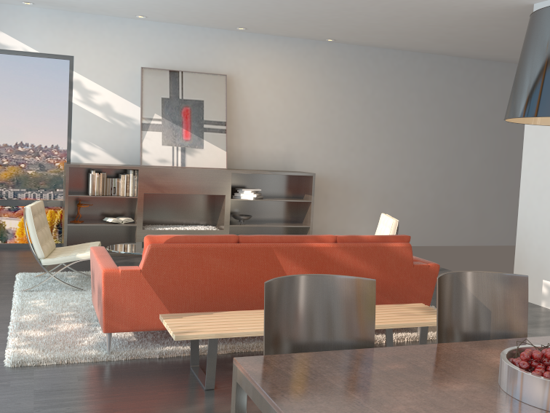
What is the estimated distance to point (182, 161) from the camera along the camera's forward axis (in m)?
8.83

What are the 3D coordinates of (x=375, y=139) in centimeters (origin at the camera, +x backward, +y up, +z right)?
(-1023, 106, 160)

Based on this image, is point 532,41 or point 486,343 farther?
point 486,343

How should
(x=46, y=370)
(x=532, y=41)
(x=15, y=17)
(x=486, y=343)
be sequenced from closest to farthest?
(x=532, y=41) < (x=486, y=343) < (x=46, y=370) < (x=15, y=17)

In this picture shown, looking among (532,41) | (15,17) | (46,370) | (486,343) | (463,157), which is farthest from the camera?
(463,157)

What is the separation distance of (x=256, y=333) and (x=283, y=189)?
18.8 ft

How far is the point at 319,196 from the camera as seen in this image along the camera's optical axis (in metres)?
9.99

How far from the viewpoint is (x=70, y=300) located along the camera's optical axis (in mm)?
5724

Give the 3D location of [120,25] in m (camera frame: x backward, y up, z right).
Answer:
(-8.70, 2.45, -2.10)

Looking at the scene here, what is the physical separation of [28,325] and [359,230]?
6.29m

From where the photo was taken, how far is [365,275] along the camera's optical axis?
4890 mm

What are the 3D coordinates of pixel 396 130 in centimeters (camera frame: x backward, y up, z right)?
(-1035, 123, 196)

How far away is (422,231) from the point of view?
35.1 feet

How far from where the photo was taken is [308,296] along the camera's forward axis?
2.62 meters

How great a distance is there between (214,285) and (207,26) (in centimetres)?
550

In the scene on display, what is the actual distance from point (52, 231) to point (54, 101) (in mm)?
1751

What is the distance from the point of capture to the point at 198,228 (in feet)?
28.5

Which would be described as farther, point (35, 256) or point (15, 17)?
point (15, 17)

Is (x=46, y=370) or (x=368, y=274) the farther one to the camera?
(x=368, y=274)

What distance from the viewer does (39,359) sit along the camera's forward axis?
422 cm

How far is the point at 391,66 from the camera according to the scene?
402 inches

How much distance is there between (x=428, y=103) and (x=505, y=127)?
161 centimetres

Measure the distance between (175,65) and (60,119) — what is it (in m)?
1.73
